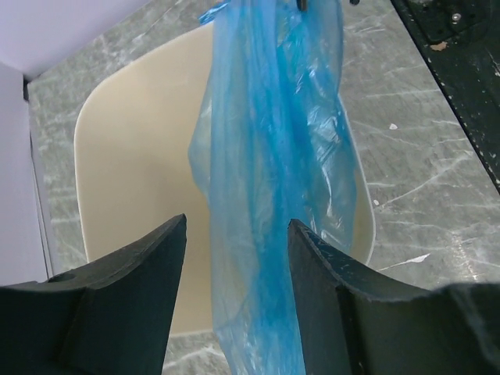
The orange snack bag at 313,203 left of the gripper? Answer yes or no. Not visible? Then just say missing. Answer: missing
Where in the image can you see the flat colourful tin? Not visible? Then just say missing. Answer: missing
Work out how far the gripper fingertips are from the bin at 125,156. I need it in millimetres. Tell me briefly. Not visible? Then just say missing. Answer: 175mm in a straight line.
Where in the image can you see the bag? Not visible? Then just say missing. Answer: 273,156
